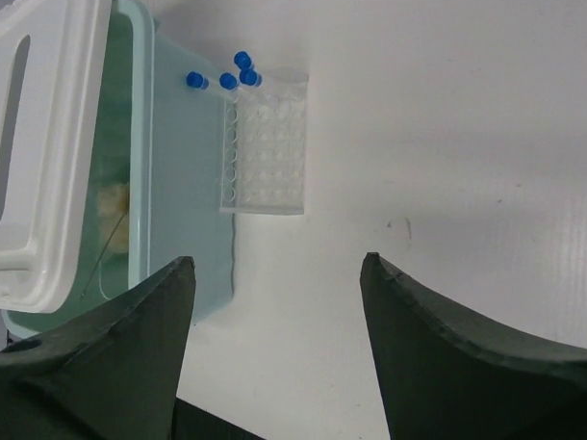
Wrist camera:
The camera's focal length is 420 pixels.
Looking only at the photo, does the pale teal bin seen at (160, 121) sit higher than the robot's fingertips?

Yes.

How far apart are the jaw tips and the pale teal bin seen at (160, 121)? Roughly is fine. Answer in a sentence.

The Euclidean distance from the gripper fingertips to the pale teal bin seen at (160, 121) is 22 cm.

